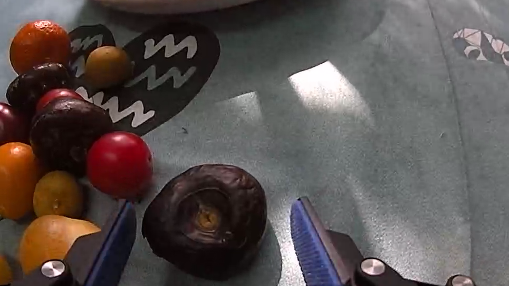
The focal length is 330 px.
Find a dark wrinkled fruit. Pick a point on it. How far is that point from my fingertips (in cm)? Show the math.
Where the fingertips would meet: at (218, 211), depth ~ 12.9 cm
Dark wrinkled fruit: at (205, 222), depth ~ 11.3 cm
Ahead = object depth - fingertip depth = 11.3 - 12.9 = -1.6 cm
Right of the fingertips ~ -0.4 cm
Down from the fingertips ~ -0.1 cm
Distance = sqrt(ahead**2 + right**2 + down**2) = sqrt((-1.6)**2 + (-0.4)**2 + (-0.1)**2) = 1.7 cm
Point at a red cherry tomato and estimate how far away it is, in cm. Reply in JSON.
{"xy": [117, 157], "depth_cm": 13.4}
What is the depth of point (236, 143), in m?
0.153
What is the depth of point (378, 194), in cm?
12.0
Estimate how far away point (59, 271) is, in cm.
6.9
